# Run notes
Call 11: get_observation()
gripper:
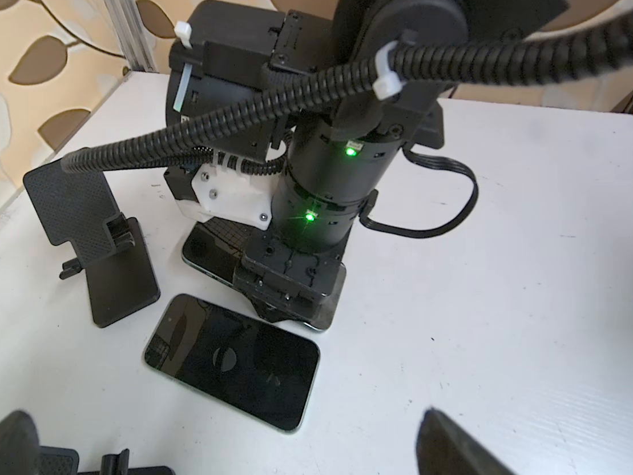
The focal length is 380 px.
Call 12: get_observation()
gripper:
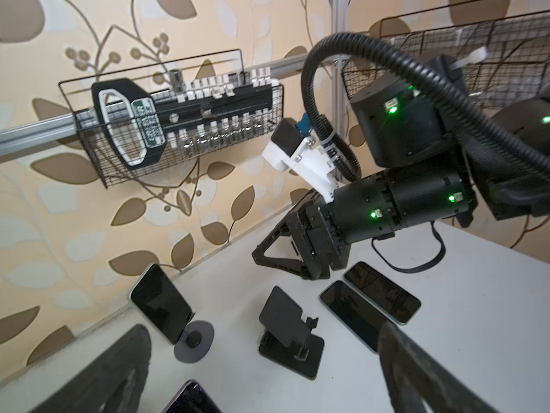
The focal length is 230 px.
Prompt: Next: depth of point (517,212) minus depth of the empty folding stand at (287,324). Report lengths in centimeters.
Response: -22.7 cm.

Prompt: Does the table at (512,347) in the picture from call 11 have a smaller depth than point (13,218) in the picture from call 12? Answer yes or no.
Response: Yes.

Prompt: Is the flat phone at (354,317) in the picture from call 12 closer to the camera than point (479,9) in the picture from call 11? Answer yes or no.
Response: No.

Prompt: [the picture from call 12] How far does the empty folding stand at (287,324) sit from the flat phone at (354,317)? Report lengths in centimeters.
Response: 16.5 cm.

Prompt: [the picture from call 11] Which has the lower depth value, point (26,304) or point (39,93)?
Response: Point (26,304).

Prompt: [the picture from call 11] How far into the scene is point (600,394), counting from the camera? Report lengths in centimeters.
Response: 32.7 cm.

